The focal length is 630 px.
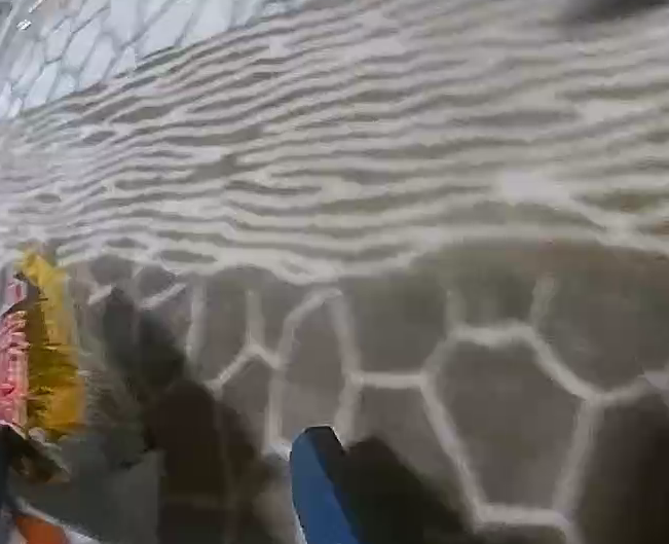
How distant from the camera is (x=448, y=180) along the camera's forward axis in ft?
0.469

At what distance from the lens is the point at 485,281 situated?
0.131 meters

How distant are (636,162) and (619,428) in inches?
1.98

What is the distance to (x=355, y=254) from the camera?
6.00 inches

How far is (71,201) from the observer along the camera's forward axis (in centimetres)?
24.0

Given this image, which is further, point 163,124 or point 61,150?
point 61,150

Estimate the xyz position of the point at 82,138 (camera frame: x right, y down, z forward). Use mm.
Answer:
(-105, -58, 250)

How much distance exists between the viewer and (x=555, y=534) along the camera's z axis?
0.349 feet

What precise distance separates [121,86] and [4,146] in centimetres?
10.8

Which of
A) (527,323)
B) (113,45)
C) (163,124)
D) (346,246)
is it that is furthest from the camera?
(113,45)

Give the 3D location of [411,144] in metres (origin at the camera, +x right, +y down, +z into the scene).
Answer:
(0.020, -0.030, 0.151)

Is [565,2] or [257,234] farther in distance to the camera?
[257,234]

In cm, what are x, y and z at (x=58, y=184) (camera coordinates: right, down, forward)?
(-11.7, -3.8, 25.1)

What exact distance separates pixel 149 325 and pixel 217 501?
6.3 cm

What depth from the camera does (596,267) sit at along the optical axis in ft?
0.385

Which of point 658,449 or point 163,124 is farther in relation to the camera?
point 163,124

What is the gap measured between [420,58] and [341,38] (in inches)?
1.18

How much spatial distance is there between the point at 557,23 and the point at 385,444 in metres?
0.102

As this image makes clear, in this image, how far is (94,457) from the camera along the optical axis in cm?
14.0

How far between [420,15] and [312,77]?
37 millimetres

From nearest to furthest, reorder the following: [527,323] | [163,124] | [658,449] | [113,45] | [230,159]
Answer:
[658,449] < [527,323] < [230,159] < [163,124] < [113,45]

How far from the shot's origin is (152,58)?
233 mm

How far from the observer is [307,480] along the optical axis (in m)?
0.111
